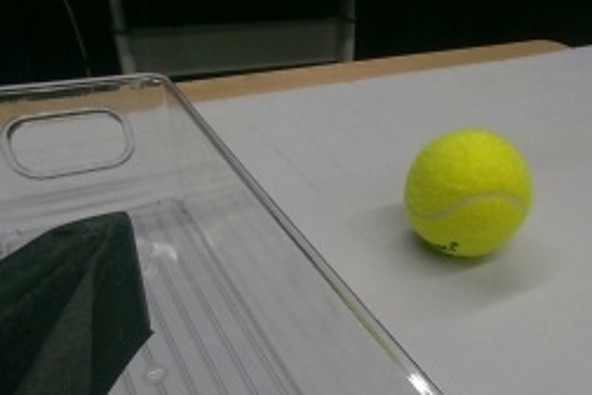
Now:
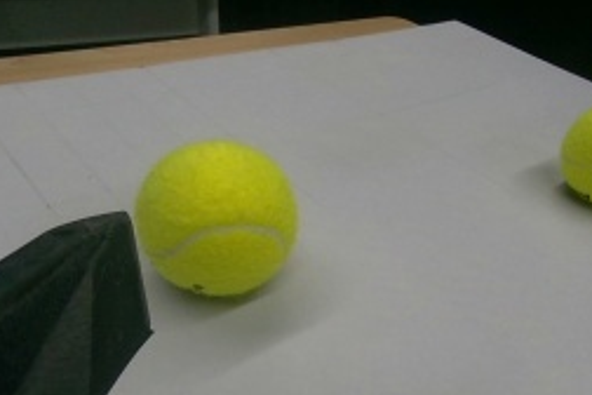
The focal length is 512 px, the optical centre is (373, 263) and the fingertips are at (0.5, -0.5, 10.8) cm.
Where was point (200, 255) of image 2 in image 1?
[467, 216]
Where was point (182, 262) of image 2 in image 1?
[449, 221]
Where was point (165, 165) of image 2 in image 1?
[439, 146]
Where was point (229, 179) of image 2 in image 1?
[492, 158]
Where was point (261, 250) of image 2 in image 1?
[510, 217]
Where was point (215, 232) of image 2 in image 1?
[482, 198]
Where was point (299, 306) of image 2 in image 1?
[523, 271]
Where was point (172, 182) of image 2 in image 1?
[448, 158]
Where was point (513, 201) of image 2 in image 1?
out of view
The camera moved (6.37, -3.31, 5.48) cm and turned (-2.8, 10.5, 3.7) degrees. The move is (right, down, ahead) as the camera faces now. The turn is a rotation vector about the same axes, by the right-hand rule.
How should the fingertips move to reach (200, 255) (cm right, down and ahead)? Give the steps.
In image 1: (467, 216)
Lens distortion: small
Without the rotation = (467, 216) rotated by (2.8, -10.5, -3.7) degrees = (368, 189)
Disparity in x = 368 − 200 = 168 px
Pixels from centre = 368 − 373 = -5 px
Depth = (focal length × move right − pixels from centre × move ahead) ÷ disparity = (512 × 6.37 − (-5) × 5.48) ÷ 168 = (3261.44 − (-27.4)) ÷ 168 = 3288.84 ÷ 168 = 19.6 cm
Right of the camera = (x − centre x) × depth ÷ focal length = (200 − 373) × 19.6 ÷ 512 = -6.6 cm
Down from the camera = (y − centre y) × depth ÷ focal length = (255 − 263) × 19.6 ÷ 512 = -0.3 cm
From the fingertips = (right, down, depth) − fingertips = (-6.6, -0.3, 19.6) − (0.5, -0.5, 10.8) = (-7.1, 0.2, 8.8) cm
Between the fingers? no
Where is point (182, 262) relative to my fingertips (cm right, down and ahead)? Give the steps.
In image 1: (449, 221)
Lens distortion: small
Without the rotation = (449, 221) rotated by (2.8, -10.5, -3.7) degrees = (351, 194)
Disparity in x = 351 − 182 = 169 px
Pixels from centre = 351 − 373 = -22 px
Depth = (focal length × move right − pixels from centre × move ahead) ÷ disparity = (512 × 6.37 − (-22) × 5.48) ÷ 169 = (3261.44 − (-120.56)) ÷ 169 = 3382 ÷ 169 = 20.0 cm
Right of the camera = (x − centre x) × depth ÷ focal length = (182 − 373) × 20.0 ÷ 512 = -7.5 cm
Down from the camera = (y − centre y) × depth ÷ focal length = (262 − 263) × 20.0 ÷ 512 = 0.0 cm
From the fingertips = (right, down, depth) − fingertips = (-7.5, 0.0, 20.0) − (0.5, -0.5, 10.8) = (-8.0, 0.5, 9.2) cm
Between the fingers? no
